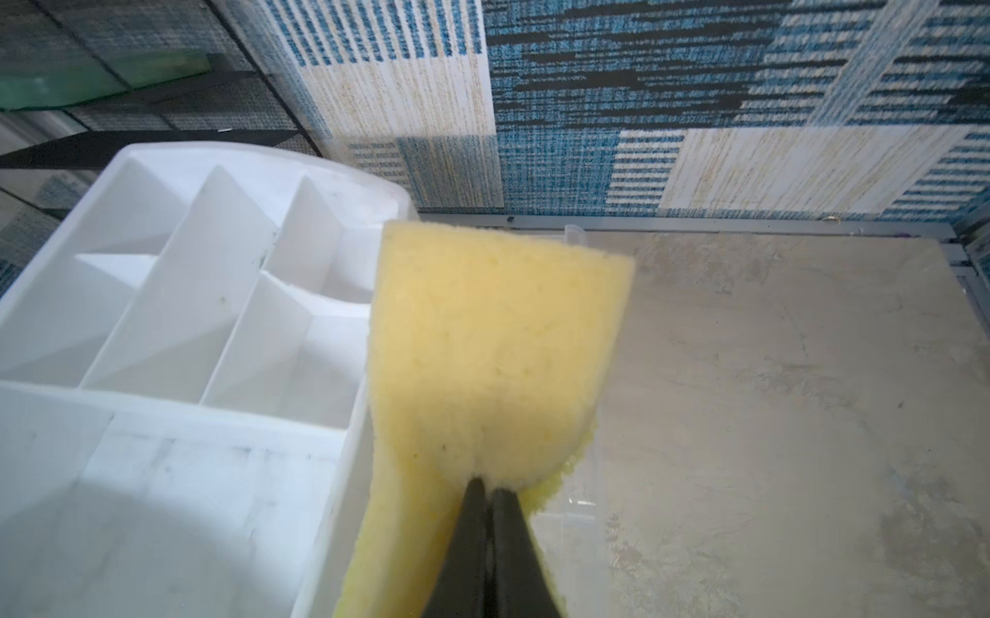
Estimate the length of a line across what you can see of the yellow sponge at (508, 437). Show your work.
Real size ≈ 6.1 cm
Opposite edges: (370, 417), (584, 449)
Apparent size = √((584 − 370)² + (449 − 417)²) = 216 px
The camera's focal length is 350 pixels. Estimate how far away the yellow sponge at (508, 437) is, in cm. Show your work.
Distance from the camera = focal length × real size / apparent size = 350 × 6.1 / 216 = 9.9 cm
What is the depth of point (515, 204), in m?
0.503
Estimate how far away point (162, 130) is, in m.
0.466
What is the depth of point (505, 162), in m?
0.449
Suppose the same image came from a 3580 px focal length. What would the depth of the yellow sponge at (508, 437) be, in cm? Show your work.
Distance from the camera = focal length × real size / apparent size = 3580 × 6.1 / 216 = 101.1 cm
